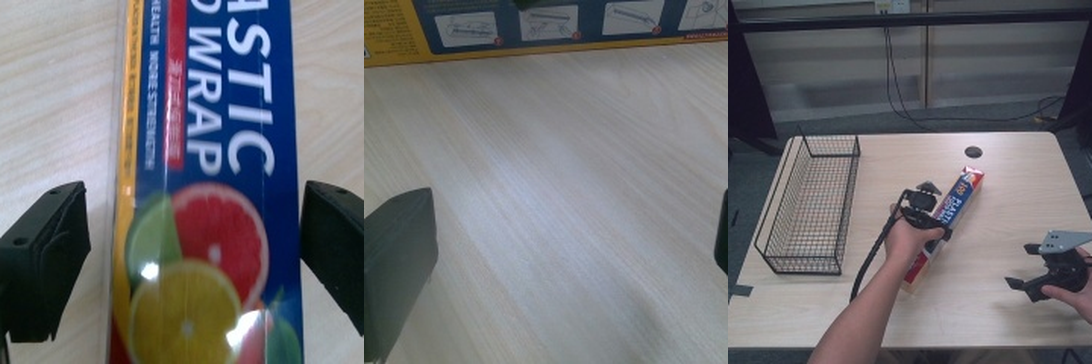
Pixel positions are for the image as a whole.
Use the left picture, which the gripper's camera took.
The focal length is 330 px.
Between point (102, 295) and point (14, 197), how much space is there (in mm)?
50

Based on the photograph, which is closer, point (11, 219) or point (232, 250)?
point (232, 250)

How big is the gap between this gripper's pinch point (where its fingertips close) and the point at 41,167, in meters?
0.06

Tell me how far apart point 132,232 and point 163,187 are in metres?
0.02

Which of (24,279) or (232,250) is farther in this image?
(232,250)

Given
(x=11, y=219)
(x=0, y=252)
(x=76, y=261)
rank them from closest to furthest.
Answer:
(x=0, y=252), (x=76, y=261), (x=11, y=219)

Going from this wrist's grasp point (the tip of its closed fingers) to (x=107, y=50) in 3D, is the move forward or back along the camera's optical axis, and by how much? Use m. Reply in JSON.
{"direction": "forward", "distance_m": 0.025}

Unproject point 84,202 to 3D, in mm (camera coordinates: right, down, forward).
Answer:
(-28, 6, 94)

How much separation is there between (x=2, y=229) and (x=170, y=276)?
71mm

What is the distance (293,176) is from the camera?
0.287 feet

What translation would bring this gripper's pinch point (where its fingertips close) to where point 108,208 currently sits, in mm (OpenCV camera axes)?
(-32, 3, 17)

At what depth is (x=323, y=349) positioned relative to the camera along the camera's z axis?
0.473 feet

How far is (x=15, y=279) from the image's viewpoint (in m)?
0.06

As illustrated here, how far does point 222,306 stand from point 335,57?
137 millimetres

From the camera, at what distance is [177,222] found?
0.309ft

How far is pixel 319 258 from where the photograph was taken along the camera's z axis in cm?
8.9

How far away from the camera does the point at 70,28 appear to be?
0.14 m

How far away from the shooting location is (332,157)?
0.518 ft

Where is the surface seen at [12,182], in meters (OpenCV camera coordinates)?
(-0.065, 0.000, 0.123)

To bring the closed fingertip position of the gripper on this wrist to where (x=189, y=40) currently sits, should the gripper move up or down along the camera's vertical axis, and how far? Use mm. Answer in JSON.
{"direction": "up", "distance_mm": 46}

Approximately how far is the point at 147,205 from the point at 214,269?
0.086ft

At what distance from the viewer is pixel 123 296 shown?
83mm

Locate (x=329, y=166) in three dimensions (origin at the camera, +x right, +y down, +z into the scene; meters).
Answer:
(0.068, -0.007, 0.157)

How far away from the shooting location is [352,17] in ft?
0.56

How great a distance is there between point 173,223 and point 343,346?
108 mm

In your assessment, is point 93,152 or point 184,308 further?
point 93,152

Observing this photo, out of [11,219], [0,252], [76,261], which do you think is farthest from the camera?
[11,219]
